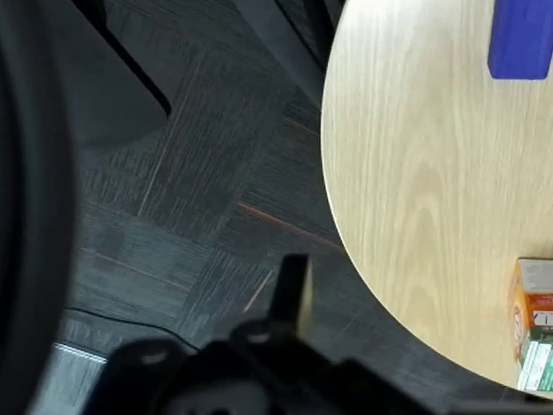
**ok so the dark blue block located at (530, 9) and the spot at pixel (502, 349), which one is further away from the camera in this shot**
The spot at pixel (502, 349).

**please estimate depth for the round wooden table located at (418, 160)**
Roughly 1.9 ft.

**If I'm looking through this camera, how far away is the spot at pixel (149, 178)?**
Roughly 5.5 ft.

**What distance separates the spot at pixel (491, 23) from the camera?**
Roughly 1.6 ft.

**Let me know how far beyond the spot at pixel (305, 134) the spot at pixel (173, 332) sits along the viewing direction.**
Roughly 2.0 ft.

**What's the distance to the spot at pixel (121, 232) from the camera position?**
Roughly 6.0 ft.

